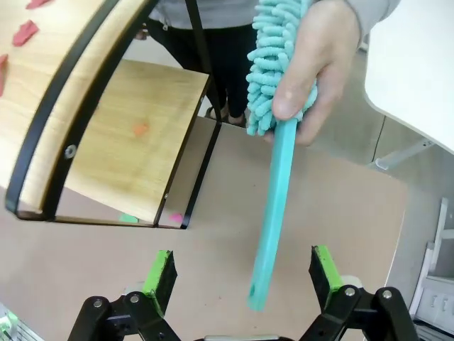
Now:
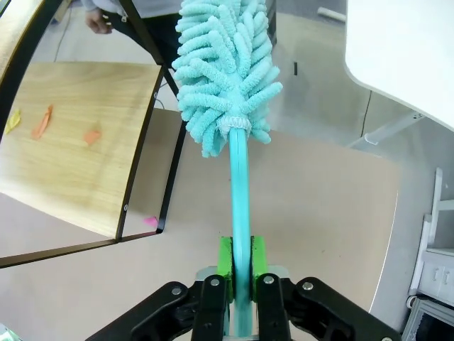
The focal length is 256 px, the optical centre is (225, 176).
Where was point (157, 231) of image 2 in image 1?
[182, 227]
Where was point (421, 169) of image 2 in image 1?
[427, 198]
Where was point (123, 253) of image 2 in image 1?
[145, 245]
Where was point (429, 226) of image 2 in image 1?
[431, 254]
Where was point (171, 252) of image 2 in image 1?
[192, 248]
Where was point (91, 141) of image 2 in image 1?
[139, 133]
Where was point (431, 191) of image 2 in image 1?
[436, 220]
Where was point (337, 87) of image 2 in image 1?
[352, 112]
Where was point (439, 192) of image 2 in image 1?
[443, 220]
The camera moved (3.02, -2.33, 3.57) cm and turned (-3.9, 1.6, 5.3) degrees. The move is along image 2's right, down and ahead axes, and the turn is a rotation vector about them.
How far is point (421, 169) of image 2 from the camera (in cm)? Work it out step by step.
Same point in image 1: (427, 198)
Lens distortion: too large to triangulate
Estimated depth ~ 123.9 cm
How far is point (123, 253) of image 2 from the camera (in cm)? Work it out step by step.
Same point in image 1: (145, 245)
Lens distortion: too large to triangulate
Estimated depth ~ 40.7 cm
